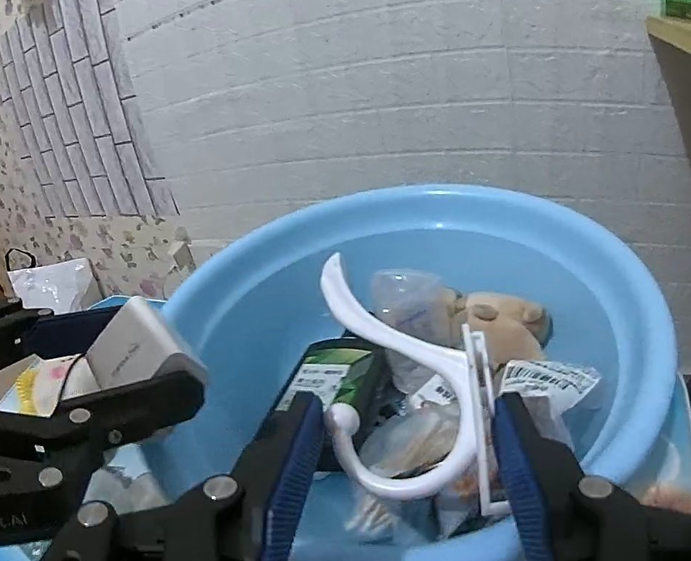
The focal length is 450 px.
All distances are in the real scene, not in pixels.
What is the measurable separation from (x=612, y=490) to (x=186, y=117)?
33.87 inches

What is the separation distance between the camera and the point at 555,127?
0.545 m

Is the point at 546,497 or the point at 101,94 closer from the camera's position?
the point at 546,497

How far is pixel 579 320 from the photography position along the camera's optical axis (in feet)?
0.708

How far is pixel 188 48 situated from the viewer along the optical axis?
678 millimetres

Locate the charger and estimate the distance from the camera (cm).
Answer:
(133, 351), 15.2 cm

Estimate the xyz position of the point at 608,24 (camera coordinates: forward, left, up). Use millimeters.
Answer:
(429, -322, 334)

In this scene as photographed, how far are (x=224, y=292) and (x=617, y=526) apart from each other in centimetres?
24.5

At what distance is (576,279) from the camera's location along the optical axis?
222 millimetres

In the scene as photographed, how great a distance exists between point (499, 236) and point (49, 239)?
1467 mm

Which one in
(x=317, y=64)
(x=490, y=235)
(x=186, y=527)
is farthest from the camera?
(x=317, y=64)

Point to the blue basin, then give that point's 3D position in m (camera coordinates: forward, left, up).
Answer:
(625, 268), at (0.185, -0.133, 0.006)

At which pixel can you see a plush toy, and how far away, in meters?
(501,319), 0.239 meters

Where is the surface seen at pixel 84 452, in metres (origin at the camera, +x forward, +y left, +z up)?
(0.101, 0.073, -0.046)

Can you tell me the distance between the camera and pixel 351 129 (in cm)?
67.0

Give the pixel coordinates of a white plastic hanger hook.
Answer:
[413,355]

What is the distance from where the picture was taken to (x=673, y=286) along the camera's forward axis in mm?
600

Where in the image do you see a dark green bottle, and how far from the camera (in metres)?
(341, 377), 0.257 metres

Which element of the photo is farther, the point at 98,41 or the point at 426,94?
the point at 98,41

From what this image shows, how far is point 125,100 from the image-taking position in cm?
79.7

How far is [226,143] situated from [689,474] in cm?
80.6

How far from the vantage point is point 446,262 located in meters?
0.293
